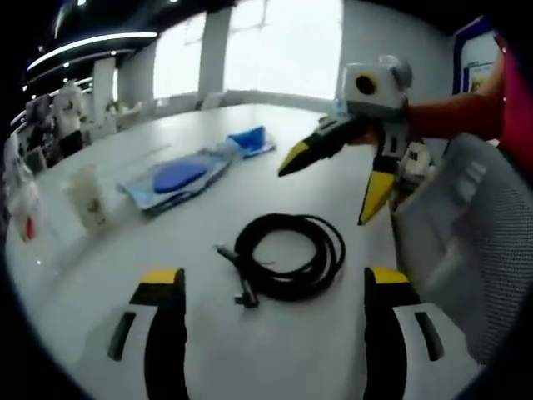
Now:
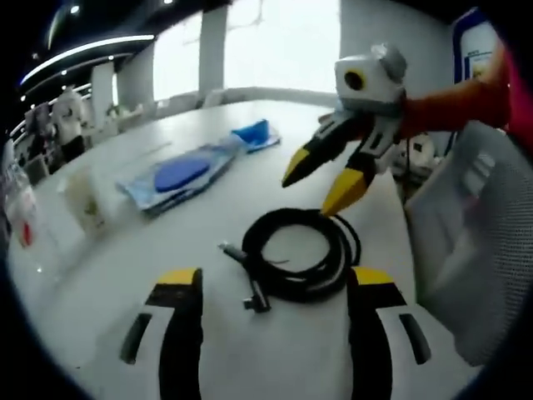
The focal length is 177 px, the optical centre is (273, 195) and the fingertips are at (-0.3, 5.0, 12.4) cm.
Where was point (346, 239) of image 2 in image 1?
[331, 243]
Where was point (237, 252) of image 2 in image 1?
[230, 253]
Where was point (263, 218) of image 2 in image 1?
[254, 222]
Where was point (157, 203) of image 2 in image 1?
[156, 204]
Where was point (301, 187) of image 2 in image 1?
[292, 193]
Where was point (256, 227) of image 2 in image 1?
[247, 230]
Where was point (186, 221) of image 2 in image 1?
[183, 222]
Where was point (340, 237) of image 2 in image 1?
[325, 241]
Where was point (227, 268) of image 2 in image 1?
[219, 267]
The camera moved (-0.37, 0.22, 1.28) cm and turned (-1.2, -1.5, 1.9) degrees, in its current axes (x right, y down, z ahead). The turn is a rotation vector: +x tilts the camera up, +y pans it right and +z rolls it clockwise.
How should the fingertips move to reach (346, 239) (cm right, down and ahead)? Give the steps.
Same point in image 1: (331, 243)
Lens distortion: small
With the camera's turn undone = (331, 243) rotated by (1.2, 1.5, -1.9) degrees = (337, 237)
Parallax in x = 337 - 346 = -9 px, too small to triangulate
Depth by eye: about 16.3 cm
Right of the camera: about 7.2 cm
Down from the camera: about 4.4 cm
Offset = (right, down, depth) - fingertips = (7.2, 4.4, 16.3) - (-0.3, 5.0, 12.4) = (7.5, -0.6, 3.9) cm
Would the fingertips close on that exact spot? no
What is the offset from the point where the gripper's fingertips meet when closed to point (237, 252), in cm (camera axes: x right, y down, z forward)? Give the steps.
Same point in image 1: (230, 253)
Lens distortion: small
With the camera's turn undone = (230, 253) rotated by (1.2, 1.5, -1.9) degrees = (237, 250)
Parallax in y = 250 - 252 = -2 px, too small to triangulate
Depth by eye: about 13.2 cm
Right of the camera: about -2.8 cm
Down from the camera: about 4.5 cm
Offset = (right, down, depth) - fingertips = (-2.8, 4.5, 13.2) - (-0.3, 5.0, 12.4) = (-2.5, -0.5, 0.8) cm
Would the fingertips close on that exact spot? maybe
